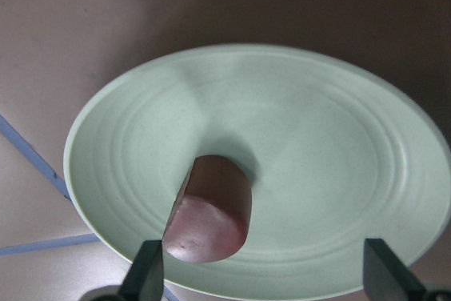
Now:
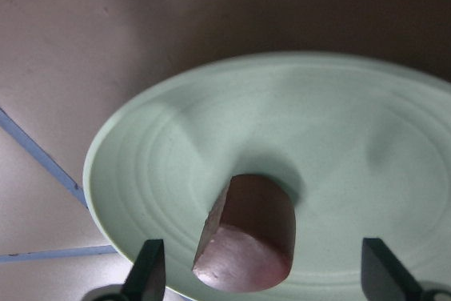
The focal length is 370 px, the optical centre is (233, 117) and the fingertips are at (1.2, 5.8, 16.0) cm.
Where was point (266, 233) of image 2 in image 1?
[224, 202]
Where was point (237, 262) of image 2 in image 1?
[200, 230]
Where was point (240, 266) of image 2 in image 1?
[203, 233]
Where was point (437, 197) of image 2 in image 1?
[370, 172]
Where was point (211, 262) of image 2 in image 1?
[178, 232]
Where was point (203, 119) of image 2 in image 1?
[170, 106]
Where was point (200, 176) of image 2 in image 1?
[168, 160]
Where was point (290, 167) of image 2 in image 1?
[246, 148]
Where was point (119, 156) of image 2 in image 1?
[96, 142]
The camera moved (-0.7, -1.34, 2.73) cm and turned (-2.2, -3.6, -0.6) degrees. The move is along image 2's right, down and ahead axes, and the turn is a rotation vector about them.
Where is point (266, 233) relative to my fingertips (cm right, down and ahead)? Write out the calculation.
Match in image 1: (224, 202)
Lens distortion: small
Corrected for the turn = (224, 202) rotated by (2.2, 3.6, 0.6) degrees = (246, 187)
Parallax in y = 187 - 233 = -46 px
Pixels from centre = 187 - 117 = 70 px
Depth = (focal length · move down - pixels from centre · move ahead) / parallax = (370 · (-1.34) - 70 · 2.73) / (-46) = (-495.8 - 191.1) / (-46) = -686.9 / (-46) = 14.9 cm
Right of the camera = (x - centre x) · depth / focal length = (266 - 233) · 14.9 / 370 = 1.3 cm
Down from the camera = (y - centre y) · depth / focal length = (233 - 117) · 14.9 / 370 = 4.7 cm
From the fingertips = (right, down, depth) - fingertips = (1.3, 4.7, 14.9) - (1.2, 5.8, 16.0) = (0.1, -1.1, -1.1) cm
Would closing now pinch that exact spot? maybe
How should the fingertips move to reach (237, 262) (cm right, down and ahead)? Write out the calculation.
Match in image 1: (200, 230)
Lens distortion: small
Corrected for the turn = (200, 230) rotated by (2.2, 3.6, 0.6) degrees = (222, 214)
Parallax in y = 214 - 262 = -48 px
Pixels from centre = 214 - 117 = 97 px
Depth = (focal length · move down - pixels from centre · move ahead) / parallax = (370 · (-1.34) - 97 · 2.73) / (-48) = (-495.8 - 264.81) / (-48) = -760.61 / (-48) = 15.8 cm
Right of the camera = (x - centre x) · depth / focal length = (237 - 233) · 15.8 / 370 = 0.2 cm
Down from the camera = (y - centre y) · depth / focal length = (262 - 117) · 15.8 / 370 = 6.2 cm
From the fingertips = (right, down, depth) - fingertips = (0.2, 6.2, 15.8) - (1.2, 5.8, 16.0) = (-1.0, 0.4, -0.2) cm
Would closing now pinch that exact spot? yes
